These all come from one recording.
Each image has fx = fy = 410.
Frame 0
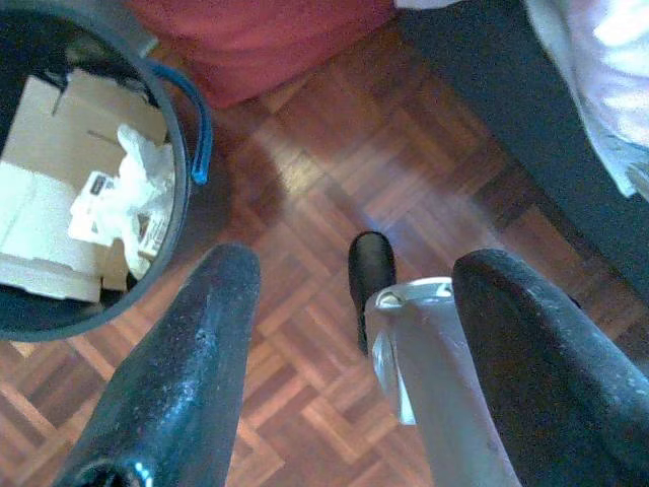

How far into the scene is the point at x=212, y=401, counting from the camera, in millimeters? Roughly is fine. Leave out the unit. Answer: 62
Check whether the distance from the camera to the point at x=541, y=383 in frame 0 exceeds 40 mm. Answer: Yes
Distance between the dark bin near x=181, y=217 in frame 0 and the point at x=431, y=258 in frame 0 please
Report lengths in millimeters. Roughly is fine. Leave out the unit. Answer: 401
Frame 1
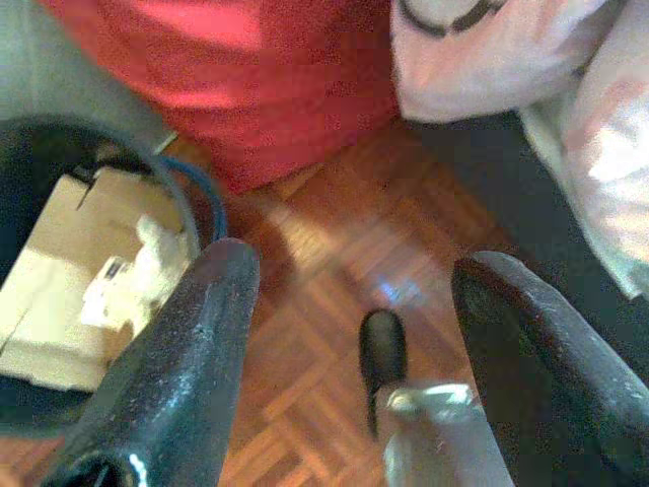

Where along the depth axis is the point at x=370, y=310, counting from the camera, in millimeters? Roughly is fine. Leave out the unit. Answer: 639
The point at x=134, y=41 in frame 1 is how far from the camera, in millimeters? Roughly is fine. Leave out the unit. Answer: 297
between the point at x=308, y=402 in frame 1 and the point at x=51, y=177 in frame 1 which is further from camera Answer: point at x=308, y=402 in frame 1
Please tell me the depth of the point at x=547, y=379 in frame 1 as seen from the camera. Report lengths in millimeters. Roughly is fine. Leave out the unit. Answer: 64
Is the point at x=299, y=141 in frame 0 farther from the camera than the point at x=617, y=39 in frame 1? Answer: Yes
